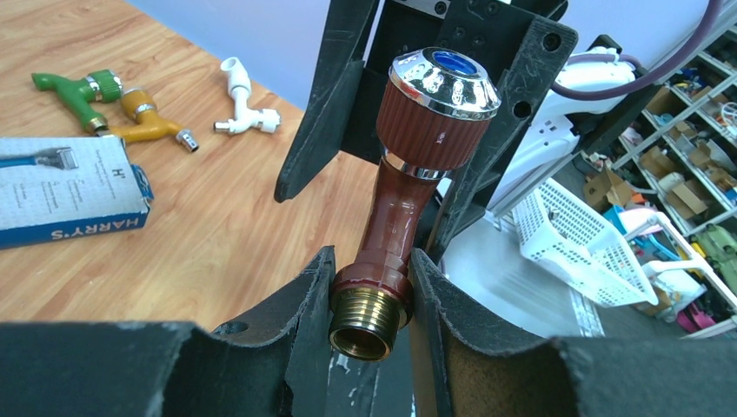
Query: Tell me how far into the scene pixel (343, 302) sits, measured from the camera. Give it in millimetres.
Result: approx. 114 mm
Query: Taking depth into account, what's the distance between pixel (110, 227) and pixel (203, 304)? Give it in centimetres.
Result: approx. 12.5 cm
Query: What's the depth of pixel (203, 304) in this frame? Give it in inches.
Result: approx. 16.0 in
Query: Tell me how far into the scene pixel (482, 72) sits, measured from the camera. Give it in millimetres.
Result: approx. 121 mm
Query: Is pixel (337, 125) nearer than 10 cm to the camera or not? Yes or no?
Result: no
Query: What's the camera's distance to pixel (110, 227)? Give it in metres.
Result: approx. 0.389 m
